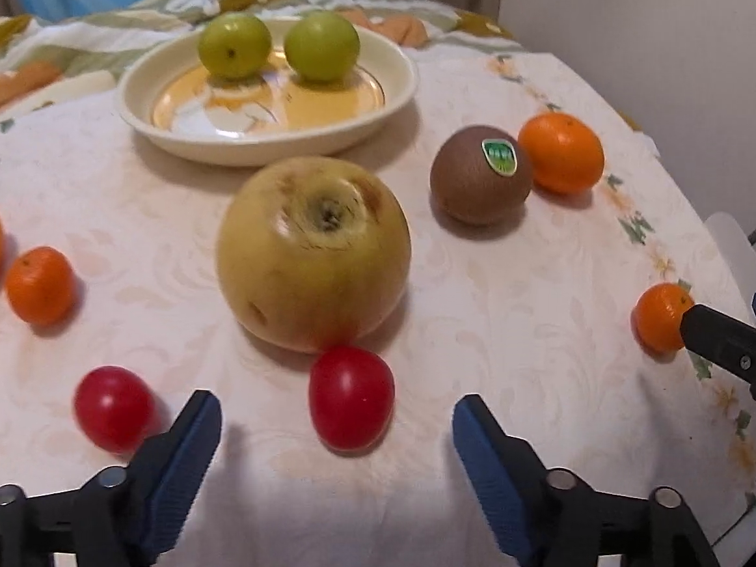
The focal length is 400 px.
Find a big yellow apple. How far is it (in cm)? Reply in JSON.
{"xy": [313, 250], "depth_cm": 11.7}
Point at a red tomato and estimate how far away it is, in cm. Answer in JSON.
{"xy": [351, 397], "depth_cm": 12.4}
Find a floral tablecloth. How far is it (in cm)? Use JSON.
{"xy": [504, 299], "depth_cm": 17.7}
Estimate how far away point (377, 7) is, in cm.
90.0
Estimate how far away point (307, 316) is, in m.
0.124
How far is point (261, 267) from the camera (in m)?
0.119
